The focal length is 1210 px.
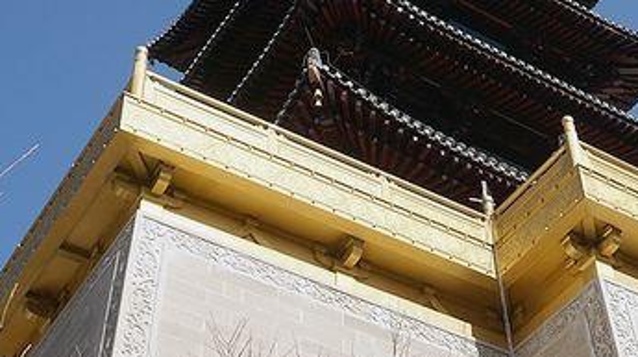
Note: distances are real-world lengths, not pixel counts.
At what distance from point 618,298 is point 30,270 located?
6541mm

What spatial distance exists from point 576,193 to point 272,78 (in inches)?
452

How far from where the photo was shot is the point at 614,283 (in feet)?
43.2

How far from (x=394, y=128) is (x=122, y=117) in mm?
7991

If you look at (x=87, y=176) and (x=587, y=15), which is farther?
(x=587, y=15)

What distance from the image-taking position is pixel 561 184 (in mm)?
13772

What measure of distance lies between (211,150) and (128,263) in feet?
5.38

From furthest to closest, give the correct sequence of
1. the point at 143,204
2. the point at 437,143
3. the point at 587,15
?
1. the point at 587,15
2. the point at 437,143
3. the point at 143,204

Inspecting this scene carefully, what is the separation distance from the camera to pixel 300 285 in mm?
12992

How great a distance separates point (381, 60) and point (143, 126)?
10612 millimetres

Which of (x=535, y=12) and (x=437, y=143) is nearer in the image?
(x=437, y=143)

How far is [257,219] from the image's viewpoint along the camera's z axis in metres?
13.4

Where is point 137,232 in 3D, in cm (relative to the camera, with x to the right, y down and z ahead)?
(-179, 53, 1228)

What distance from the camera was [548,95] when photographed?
75.7 ft

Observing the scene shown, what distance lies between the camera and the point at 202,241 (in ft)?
41.8

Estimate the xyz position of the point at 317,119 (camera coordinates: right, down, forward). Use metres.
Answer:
(-0.03, -0.96, 19.71)

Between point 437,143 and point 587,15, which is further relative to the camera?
point 587,15

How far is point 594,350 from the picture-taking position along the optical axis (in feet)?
41.2

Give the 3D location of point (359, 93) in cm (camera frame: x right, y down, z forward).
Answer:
(66, -138, 1966)

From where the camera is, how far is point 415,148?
65.6ft

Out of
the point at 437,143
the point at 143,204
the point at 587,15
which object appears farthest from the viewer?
the point at 587,15

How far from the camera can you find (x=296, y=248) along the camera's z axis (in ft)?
44.2

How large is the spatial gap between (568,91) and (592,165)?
31.3 feet
